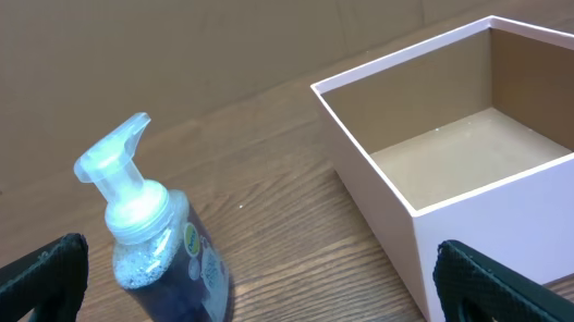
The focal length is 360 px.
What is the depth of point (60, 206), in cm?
51.8
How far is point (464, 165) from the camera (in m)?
0.323
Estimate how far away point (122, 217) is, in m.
0.209
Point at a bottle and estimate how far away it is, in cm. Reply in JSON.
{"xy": [170, 269], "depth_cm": 21.3}
